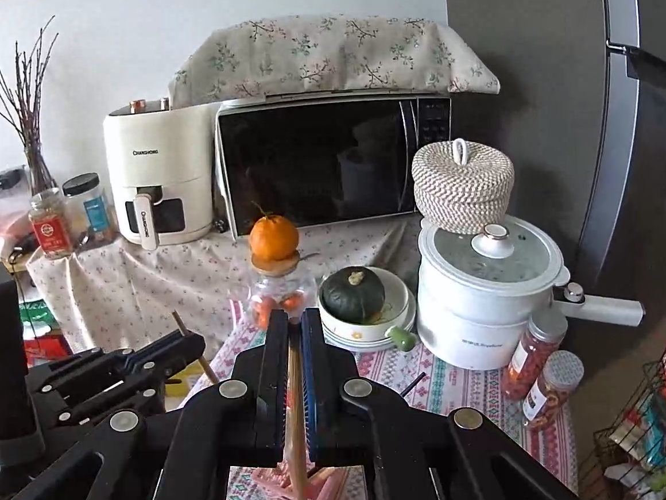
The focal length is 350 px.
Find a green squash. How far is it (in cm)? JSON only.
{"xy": [352, 295], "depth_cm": 53.7}
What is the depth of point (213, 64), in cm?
49.9
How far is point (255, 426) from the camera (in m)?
0.07
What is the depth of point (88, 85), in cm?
78.3
